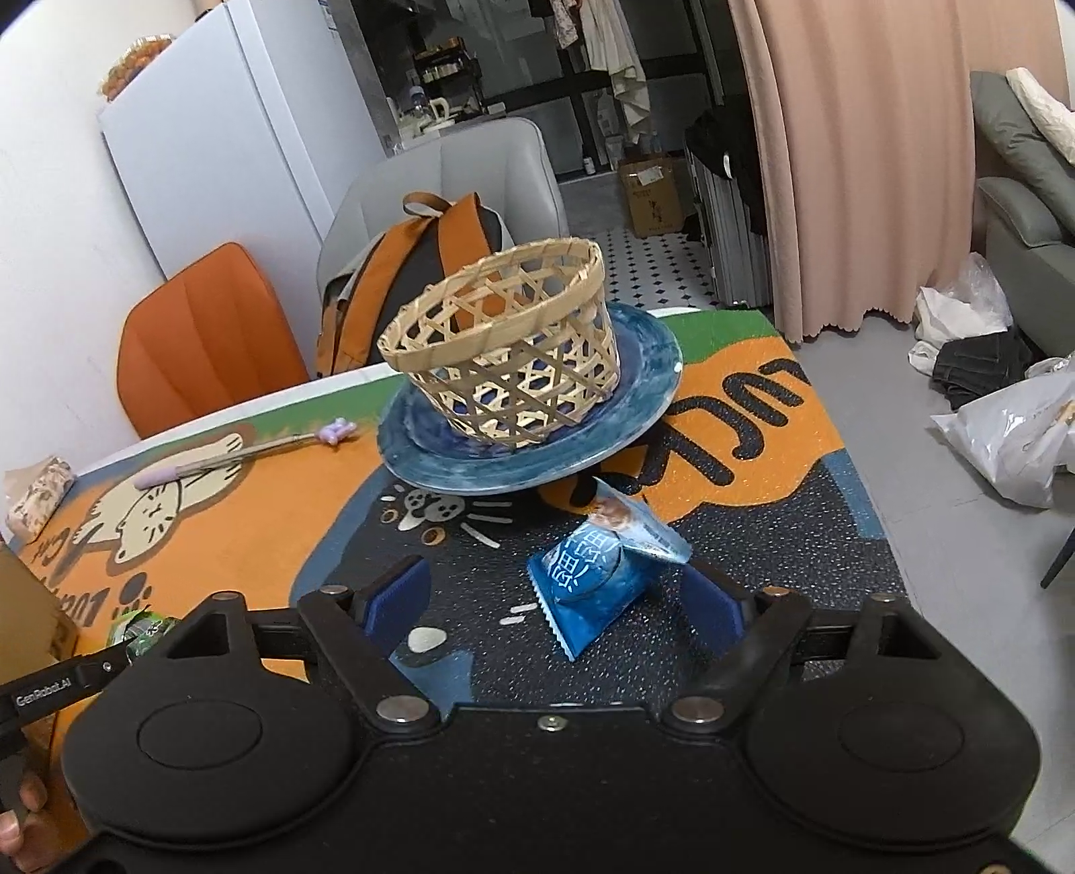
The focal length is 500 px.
Across the image, toward the blue plate at [423, 450], which way does the blue packet at [606, 563] need to go? Left or right? Left
To get the blue packet at [606, 563] to the woven basket at [509, 344], which way does it have to go in the frame: down or up? Up
Does the woven basket at [509, 344] have a width below 20 cm? Yes
Destination is the blue packet at [606, 563]. Moving the blue plate at [423, 450] there: closer to the camera or farther from the camera? Closer
